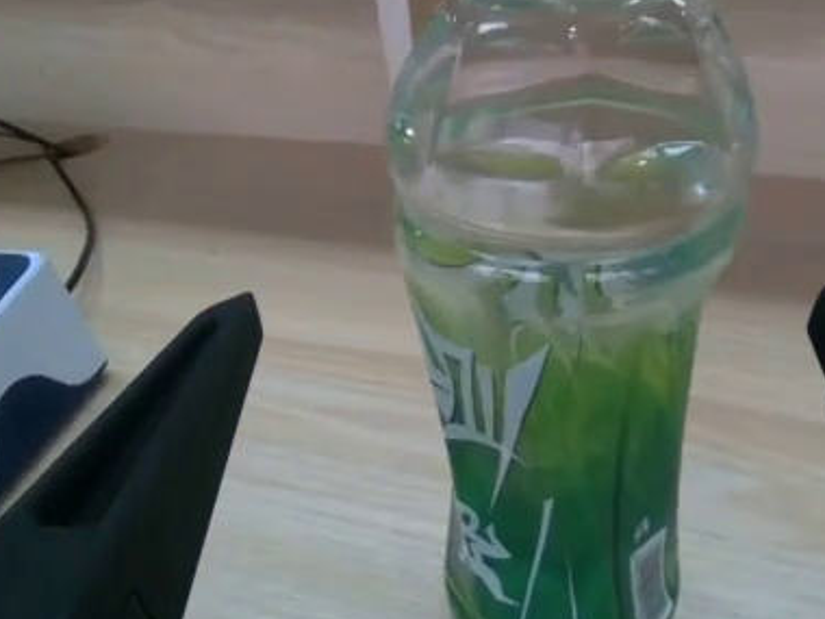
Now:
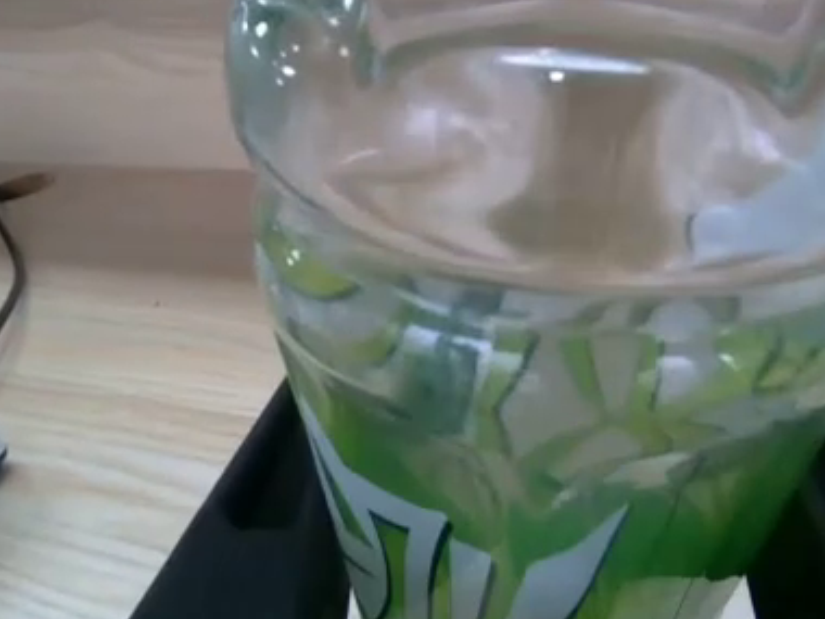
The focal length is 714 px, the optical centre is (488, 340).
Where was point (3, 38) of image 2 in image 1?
[68, 12]
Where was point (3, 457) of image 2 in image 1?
[104, 366]
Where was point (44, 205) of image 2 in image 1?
[102, 163]
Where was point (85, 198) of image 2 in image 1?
[138, 158]
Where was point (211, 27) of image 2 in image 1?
[258, 11]
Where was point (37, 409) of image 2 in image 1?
[123, 332]
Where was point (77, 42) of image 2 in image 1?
[136, 19]
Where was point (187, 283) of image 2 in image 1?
[238, 235]
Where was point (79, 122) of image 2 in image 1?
[132, 90]
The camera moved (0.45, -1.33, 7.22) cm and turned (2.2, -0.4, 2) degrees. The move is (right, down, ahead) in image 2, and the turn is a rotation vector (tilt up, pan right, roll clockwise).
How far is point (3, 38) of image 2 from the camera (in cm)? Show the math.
Match in image 1: (68, 12)
Lens distortion: small
Corrected for the turn = (68, 12) rotated by (-2.2, 0.4, -2) degrees = (71, 60)
Parallax in x = 71 - 3 = 68 px
Pixels from centre = 71 - 488 = -417 px
Depth = (focal length * move right - pixels from centre * move ahead) / parallax = (714 * 0.45 - (-417) * 7.22) / 68 = (321.3 - (-3010.74)) / 68 = 3332.04 / 68 = 49.0 cm
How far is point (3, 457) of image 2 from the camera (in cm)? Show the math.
Match in image 1: (104, 366)
Lens distortion: small
Corrected for the turn = (104, 366) rotated by (-2.2, 0.4, -2) degrees = (111, 407)
Parallax in x = 111 - 3 = 108 px
Pixels from centre = 111 - 488 = -377 px
Depth = (focal length * move right - pixels from centre * move ahead) / parallax = (714 * 0.45 - (-377) * 7.22) / 108 = (321.3 - (-2721.94)) / 108 = 3043.24 / 108 = 28.2 cm
